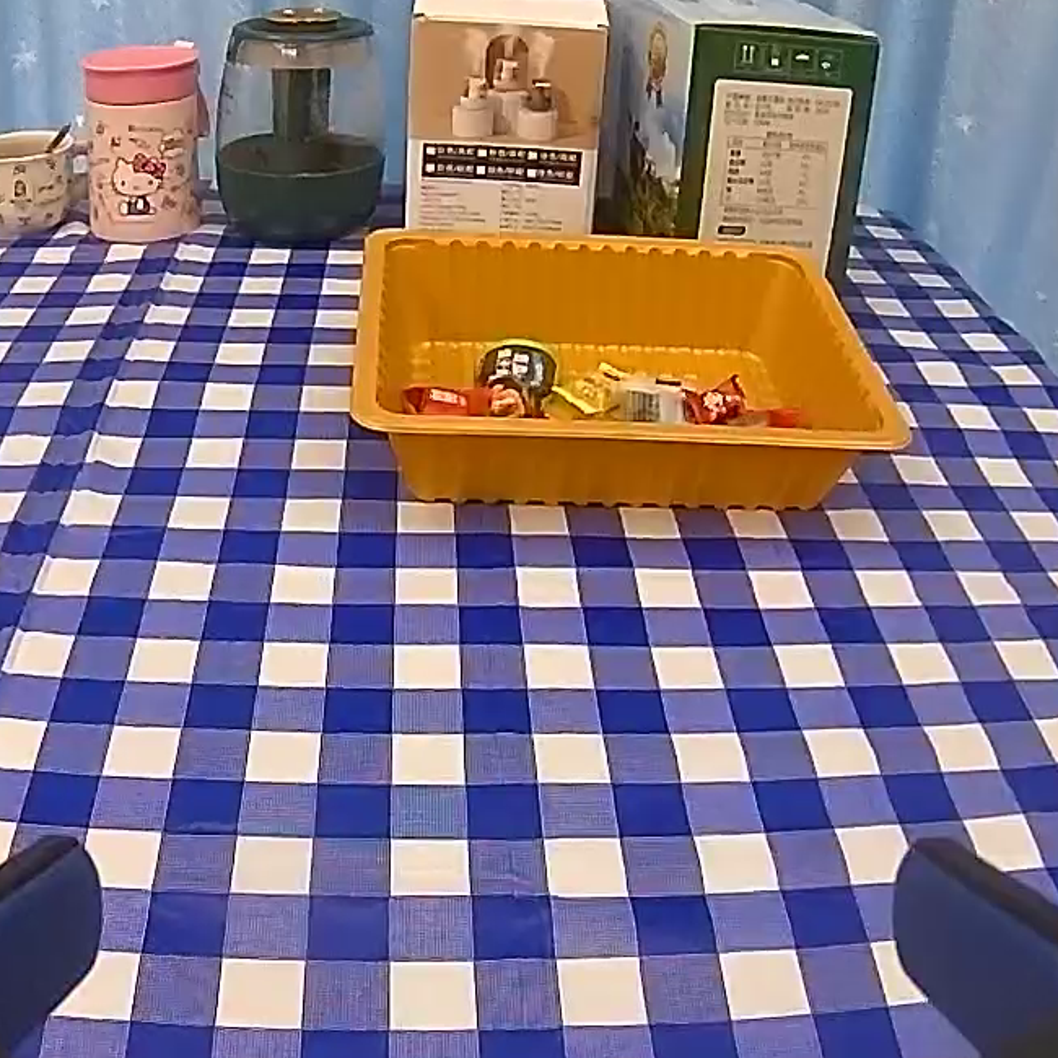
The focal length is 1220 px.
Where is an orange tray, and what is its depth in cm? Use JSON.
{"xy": [699, 313], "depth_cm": 73.8}
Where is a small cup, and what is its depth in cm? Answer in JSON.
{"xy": [21, 173], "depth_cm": 84.3}
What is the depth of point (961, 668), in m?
0.530
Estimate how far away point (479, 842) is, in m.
0.437
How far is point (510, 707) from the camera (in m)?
0.496
